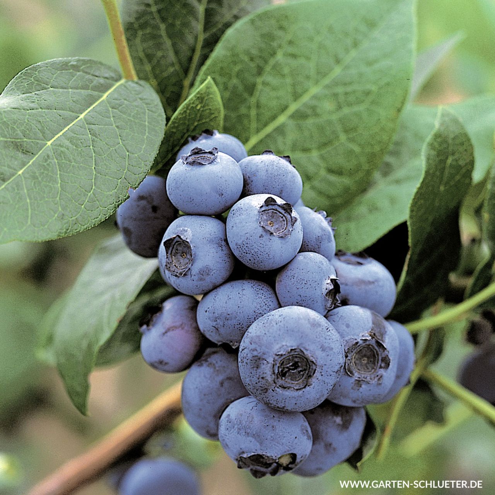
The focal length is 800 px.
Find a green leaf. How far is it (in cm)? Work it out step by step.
Pixel: (436, 216)
Edge pixels: (415, 317), (455, 116)
Size in pixels = sqrt((455 - 415)**2 + (317 - 116)**2) = 205 px
Real size ~ 3.9 cm
Distance from the camera = focal length * real size / size in pixels = 800 * 3.9 / 205 = 15.2 cm
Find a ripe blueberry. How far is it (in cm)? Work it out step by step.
Pixel: (291, 358)
Edge pixels: (248, 390), (332, 328)
Size in pixels = sqrt((332 - 248)**2 + (390 - 328)**2) = 104 px
Real size ~ 1.6 cm
Distance from the camera = focal length * real size / size in pixels = 800 * 1.6 / 104 = 12.3 cm
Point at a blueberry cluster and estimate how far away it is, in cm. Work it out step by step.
Pixel: (263, 312)
Edge pixels: (185, 148), (340, 460)
Size in pixels = sqrt((340 - 185)**2 + (460 - 148)**2) = 348 px
Real size ~ 5.5 cm
Distance from the camera = focal length * real size / size in pixels = 800 * 5.5 / 348 = 12.6 cm
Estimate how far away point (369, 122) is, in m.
0.159
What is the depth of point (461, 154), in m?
0.150
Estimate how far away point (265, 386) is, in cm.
11.9
